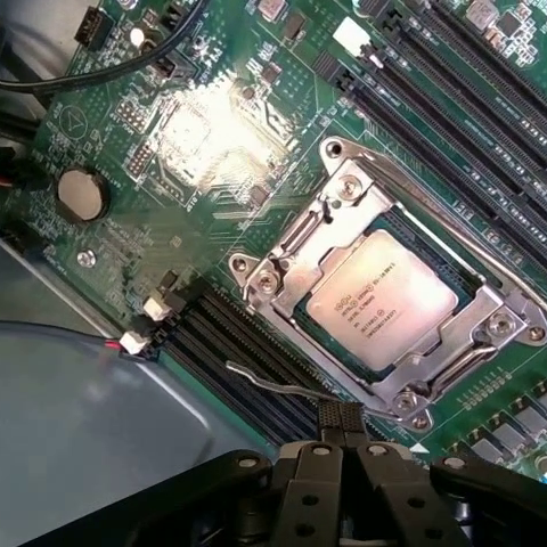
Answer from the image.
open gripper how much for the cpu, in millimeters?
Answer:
Roughly 38 mm.
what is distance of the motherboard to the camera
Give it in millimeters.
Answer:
Roughly 179 mm.
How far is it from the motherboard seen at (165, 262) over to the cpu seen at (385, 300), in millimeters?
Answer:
Roughly 88 mm.
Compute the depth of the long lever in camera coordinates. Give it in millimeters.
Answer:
Roughly 146 mm.
